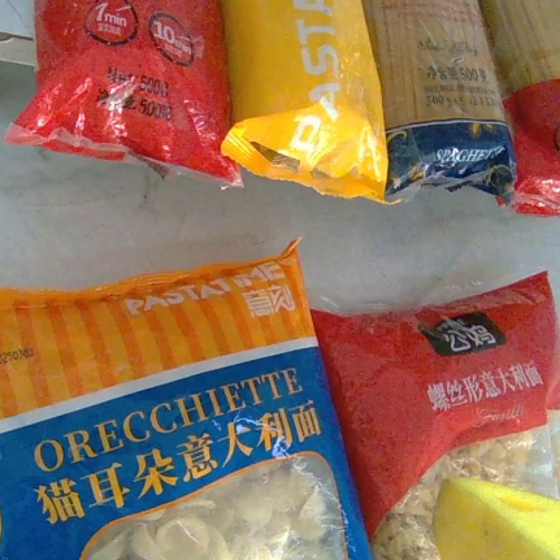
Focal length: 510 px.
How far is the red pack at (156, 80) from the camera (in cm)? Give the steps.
Real size: about 7.3 cm
Edge pixels: (38, 59), (227, 93)
Size in pixels = sqrt((227 - 38)^2 + (93 - 59)^2) = 192 px
Distance = focal length * real size / size in pixels = 510 * 7.3 / 192 = 19.4 cm
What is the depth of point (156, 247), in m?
0.275
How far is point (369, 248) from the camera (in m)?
0.325
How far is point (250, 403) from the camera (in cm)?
21.5
